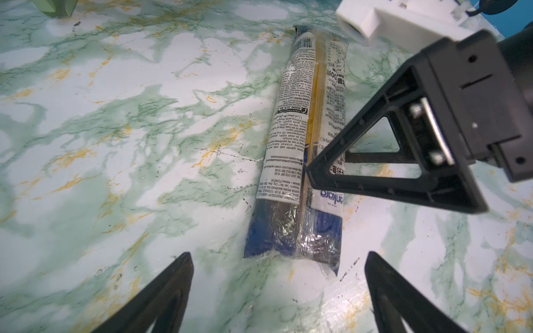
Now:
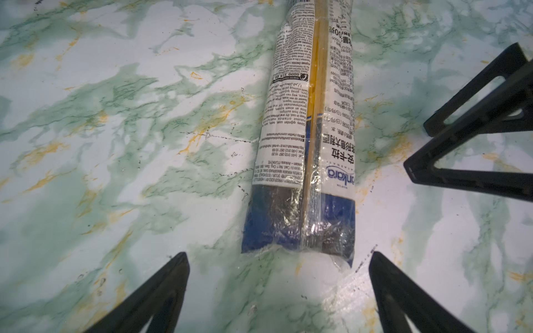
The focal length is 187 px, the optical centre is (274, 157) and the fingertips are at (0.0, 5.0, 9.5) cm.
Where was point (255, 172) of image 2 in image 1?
[259, 188]
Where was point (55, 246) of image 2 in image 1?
[78, 242]
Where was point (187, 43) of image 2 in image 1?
[205, 70]
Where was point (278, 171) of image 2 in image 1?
[279, 188]
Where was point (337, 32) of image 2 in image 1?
[333, 74]
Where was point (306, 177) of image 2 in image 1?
[302, 195]
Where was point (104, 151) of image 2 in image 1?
[127, 159]
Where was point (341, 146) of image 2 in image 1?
[333, 170]
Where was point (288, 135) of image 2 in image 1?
[288, 158]
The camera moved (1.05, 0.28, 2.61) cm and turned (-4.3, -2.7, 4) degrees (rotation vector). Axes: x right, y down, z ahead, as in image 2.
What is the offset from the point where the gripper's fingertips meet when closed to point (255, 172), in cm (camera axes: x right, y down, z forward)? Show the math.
Same point in image 1: (259, 188)
Lens distortion: small
Without the rotation = (259, 188) rotated by (4.3, 2.7, -4) degrees = (270, 174)
Disparity in x = 270 - 255 = 15 px
Pixels from centre = 270 - 274 = -4 px
Depth = (focal length × move right - pixels from centre × move ahead) / disparity = (187 × 1.05 - (-4) × 2.61) / 15 = (196.35 - (-10.44)) / 15 = 206.79 / 15 = 13.8 cm
Right of the camera = (x - centre x) × depth / focal length = (255 - 274) × 13.8 / 187 = -1.4 cm
Down from the camera = (y - centre y) × depth / focal length = (172 - 157) × 13.8 / 187 = 1.1 cm
Offset = (right, down, depth) - fingertips = (-1.4, 1.1, 13.8) - (0.0, 5.0, 9.5) = (-1.4, -3.9, 4.3) cm
Between the fingers? no
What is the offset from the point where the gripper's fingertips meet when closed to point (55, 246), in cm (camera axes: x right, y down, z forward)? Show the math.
Same point in image 1: (78, 242)
Lens distortion: small
Without the rotation = (78, 242) rotated by (4.3, 2.7, -4) degrees = (107, 234)
Disparity in x = 107 - 55 = 52 px
Pixels from centre = 107 - 274 = -167 px
Depth = (focal length × move right - pixels from centre × move ahead) / disparity = (187 × 1.05 - (-167) × 2.61) / 52 = (196.35 - (-435.87)) / 52 = 632.22 / 52 = 12.2 cm
Right of the camera ≈ -14.3 cm
Down from the camera ≈ 5.5 cm
Offset = (right, down, depth) - fingertips = (-14.3, 5.5, 12.2) - (0.0, 5.0, 9.5) = (-14.3, 0.5, 2.7) cm
Between the fingers? no
